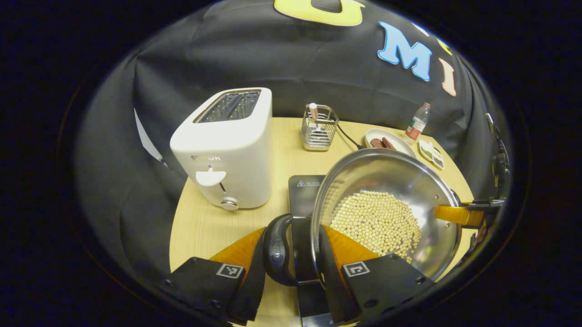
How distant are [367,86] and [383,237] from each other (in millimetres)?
539

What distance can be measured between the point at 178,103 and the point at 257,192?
0.496 meters

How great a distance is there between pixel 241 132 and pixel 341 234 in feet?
0.495

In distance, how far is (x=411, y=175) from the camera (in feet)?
0.658

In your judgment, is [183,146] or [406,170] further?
[406,170]

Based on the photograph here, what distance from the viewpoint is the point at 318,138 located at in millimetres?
376

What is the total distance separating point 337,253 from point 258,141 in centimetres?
13.7

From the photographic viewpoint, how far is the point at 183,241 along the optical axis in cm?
17.6

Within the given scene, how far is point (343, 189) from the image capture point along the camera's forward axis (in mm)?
210

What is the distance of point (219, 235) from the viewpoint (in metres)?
0.204

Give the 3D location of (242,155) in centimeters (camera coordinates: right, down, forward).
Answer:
(-4.9, -1.1, 14.2)

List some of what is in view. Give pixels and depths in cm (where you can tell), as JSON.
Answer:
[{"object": "white toaster", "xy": [227, 149], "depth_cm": 13.2}, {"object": "wire holder", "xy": [320, 127]}, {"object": "steel pot", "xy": [399, 181], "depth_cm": 21.6}, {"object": "black induction cooktop", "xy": [302, 190], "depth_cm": 23.4}]

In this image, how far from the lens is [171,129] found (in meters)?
0.441

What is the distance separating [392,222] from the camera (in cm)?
18.4

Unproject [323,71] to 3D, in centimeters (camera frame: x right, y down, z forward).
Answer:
(10.5, -34.1, 36.8)

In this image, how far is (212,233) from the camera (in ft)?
0.669

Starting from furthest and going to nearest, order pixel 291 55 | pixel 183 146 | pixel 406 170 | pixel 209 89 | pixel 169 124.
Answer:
pixel 169 124, pixel 209 89, pixel 291 55, pixel 406 170, pixel 183 146

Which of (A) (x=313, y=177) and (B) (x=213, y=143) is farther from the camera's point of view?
(A) (x=313, y=177)
